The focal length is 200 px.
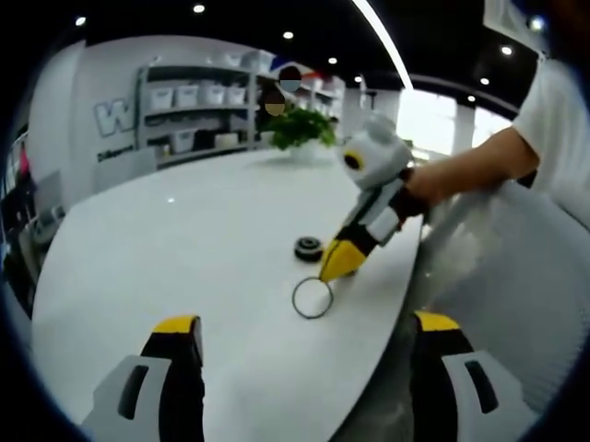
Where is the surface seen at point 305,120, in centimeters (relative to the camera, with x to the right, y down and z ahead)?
(1.8, -47.7, 79.4)

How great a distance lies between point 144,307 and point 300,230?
283 millimetres

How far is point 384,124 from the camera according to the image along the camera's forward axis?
0.582 feet

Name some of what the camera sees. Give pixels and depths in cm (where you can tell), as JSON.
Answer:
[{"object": "green plant", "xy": [300, 124], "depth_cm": 80.1}, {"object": "thin black rubber ring", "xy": [293, 298]}]

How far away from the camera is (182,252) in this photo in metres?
0.273

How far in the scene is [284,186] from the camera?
58.8 centimetres

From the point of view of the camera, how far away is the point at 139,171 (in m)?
0.820

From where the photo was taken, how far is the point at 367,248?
0.610 ft

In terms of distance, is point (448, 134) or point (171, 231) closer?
point (171, 231)

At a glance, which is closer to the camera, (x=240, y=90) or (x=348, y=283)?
(x=348, y=283)

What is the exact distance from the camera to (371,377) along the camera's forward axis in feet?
0.447

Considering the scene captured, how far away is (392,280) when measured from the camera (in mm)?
246

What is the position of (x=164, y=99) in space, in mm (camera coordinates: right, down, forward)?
(-1367, -1261, 1290)

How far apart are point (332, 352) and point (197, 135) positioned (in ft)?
8.333

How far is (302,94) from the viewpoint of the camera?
10.253 feet

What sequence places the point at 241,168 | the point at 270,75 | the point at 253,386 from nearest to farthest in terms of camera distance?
the point at 253,386 < the point at 241,168 < the point at 270,75

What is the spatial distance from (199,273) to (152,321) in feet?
0.320
